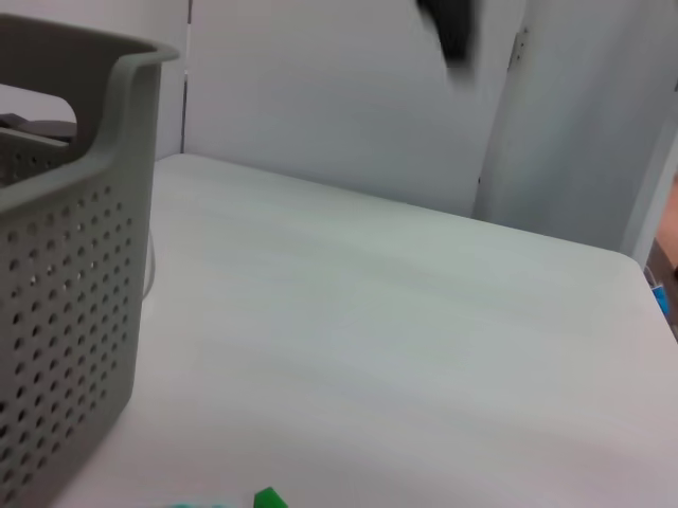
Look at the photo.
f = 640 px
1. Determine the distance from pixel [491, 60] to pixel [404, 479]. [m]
around 0.574 meters
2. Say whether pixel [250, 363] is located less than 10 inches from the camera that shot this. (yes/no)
no
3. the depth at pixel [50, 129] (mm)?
around 408 millimeters
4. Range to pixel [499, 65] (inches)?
around 30.4 inches
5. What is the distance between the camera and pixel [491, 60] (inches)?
around 30.4 inches
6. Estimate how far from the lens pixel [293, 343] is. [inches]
around 18.0 inches
